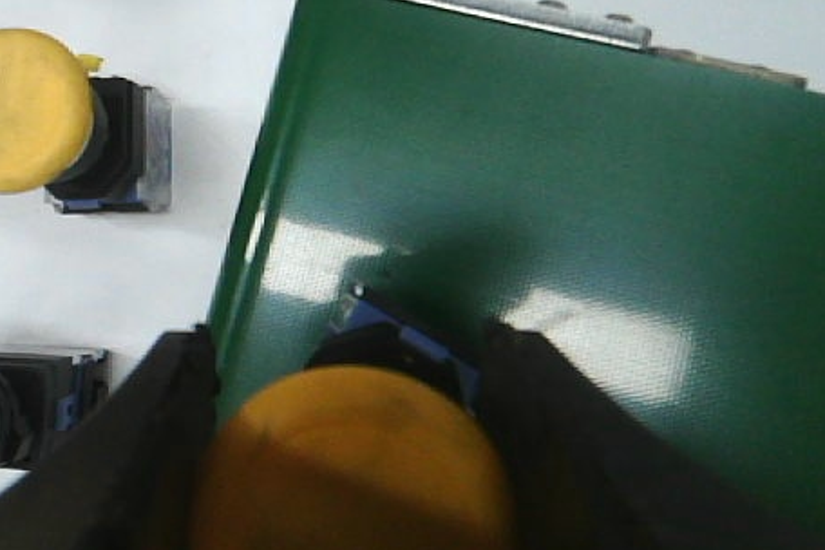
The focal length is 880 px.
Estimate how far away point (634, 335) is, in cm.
18.3
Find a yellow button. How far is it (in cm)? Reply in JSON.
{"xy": [11, 109], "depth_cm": 19.9}
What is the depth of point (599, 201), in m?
0.187
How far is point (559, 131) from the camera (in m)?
0.190
